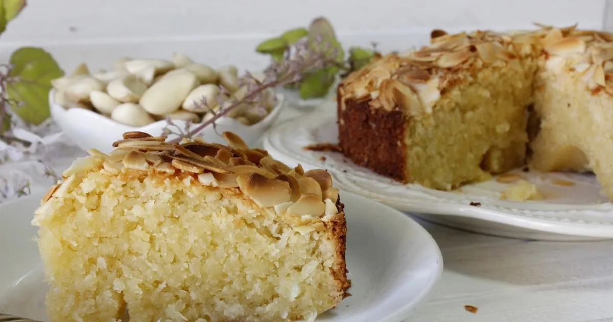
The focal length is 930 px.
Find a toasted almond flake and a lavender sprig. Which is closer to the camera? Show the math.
Toasted almond flake: pixel (264, 190), depth ≈ 31.7 cm
Lavender sprig: pixel (272, 79), depth ≈ 47.1 cm
Compare the depths: 31.7 < 47.1
Answer: toasted almond flake
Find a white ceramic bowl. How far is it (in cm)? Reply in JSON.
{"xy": [113, 130], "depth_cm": 43.2}
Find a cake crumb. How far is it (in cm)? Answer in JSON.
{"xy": [521, 192], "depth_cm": 40.9}
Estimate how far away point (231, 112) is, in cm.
44.5
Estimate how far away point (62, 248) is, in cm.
31.9
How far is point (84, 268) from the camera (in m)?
0.321
